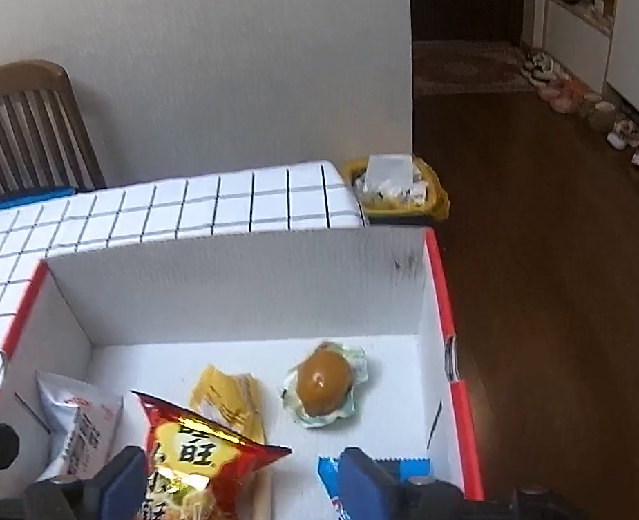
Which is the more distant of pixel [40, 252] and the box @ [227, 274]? pixel [40, 252]
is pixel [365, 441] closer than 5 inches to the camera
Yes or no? no
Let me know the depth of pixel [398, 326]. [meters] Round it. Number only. 0.39
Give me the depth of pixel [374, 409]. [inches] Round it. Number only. 14
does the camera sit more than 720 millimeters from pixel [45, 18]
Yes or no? yes
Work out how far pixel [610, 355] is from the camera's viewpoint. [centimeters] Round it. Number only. 123
